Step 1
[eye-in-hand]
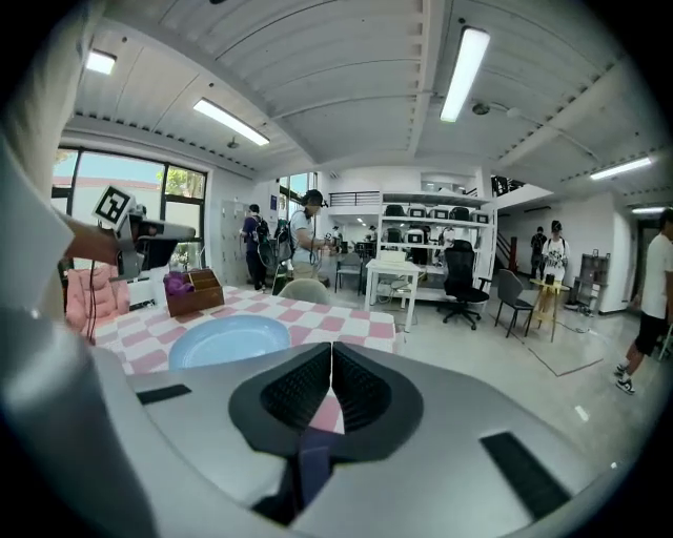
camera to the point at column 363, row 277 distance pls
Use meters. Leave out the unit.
3.22
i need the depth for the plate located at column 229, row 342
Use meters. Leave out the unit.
0.32
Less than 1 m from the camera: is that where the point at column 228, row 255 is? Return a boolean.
false
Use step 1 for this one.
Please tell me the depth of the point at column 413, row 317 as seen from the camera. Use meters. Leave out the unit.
2.07
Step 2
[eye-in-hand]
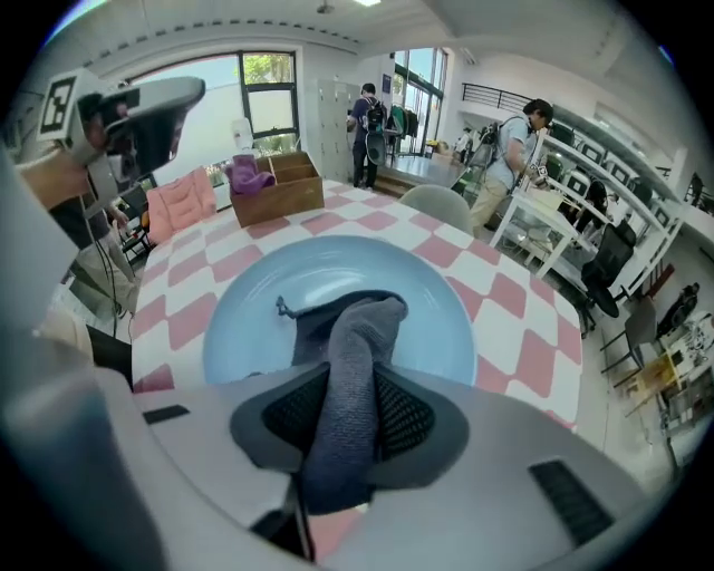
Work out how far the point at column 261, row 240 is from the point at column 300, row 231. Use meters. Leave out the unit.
0.08
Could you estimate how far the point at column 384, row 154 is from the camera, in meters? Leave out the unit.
2.12
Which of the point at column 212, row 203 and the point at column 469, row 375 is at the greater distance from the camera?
point at column 212, row 203
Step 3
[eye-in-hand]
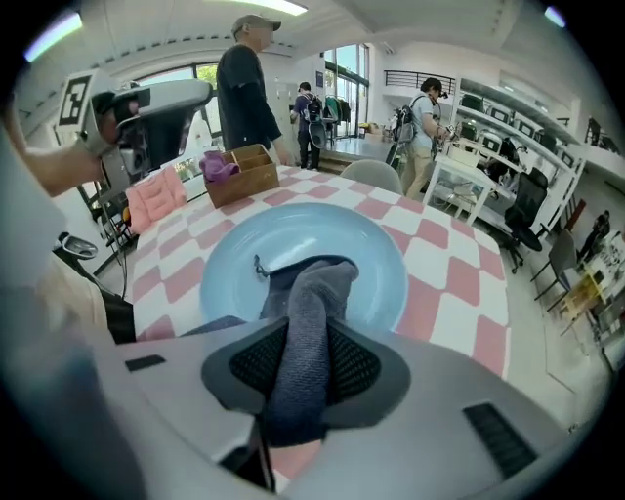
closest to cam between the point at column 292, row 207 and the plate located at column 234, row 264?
plate located at column 234, row 264
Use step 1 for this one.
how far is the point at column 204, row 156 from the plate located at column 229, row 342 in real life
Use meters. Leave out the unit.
3.90
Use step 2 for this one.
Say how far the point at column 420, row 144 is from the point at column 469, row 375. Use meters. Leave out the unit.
7.13
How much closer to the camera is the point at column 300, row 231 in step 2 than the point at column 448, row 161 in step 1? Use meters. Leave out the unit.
2.08
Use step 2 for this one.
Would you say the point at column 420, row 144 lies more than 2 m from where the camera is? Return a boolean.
true
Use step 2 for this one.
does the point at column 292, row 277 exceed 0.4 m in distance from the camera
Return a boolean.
false
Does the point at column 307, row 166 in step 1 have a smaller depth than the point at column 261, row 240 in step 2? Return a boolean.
false
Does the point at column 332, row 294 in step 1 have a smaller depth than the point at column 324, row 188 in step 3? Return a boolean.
false
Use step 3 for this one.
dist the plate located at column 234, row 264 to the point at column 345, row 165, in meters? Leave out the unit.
3.24
